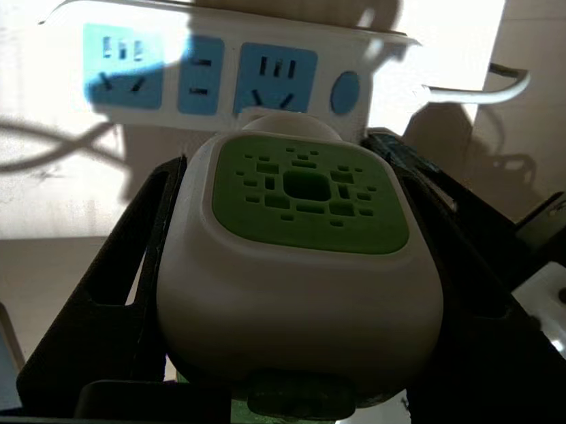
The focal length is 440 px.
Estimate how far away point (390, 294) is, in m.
0.072
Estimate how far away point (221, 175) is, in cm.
8.6
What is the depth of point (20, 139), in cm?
22.4
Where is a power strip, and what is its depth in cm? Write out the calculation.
Position in the image: (192, 67)
Opposite edges: (80, 53), (420, 100)
Span in pixels = √((420 - 80)² + (100 - 53)²) = 343 px
Actual span ≈ 15.3 cm
Depth = focal length × actual span / span in pixels = 440 × 15.3 / 343 = 19.6 cm
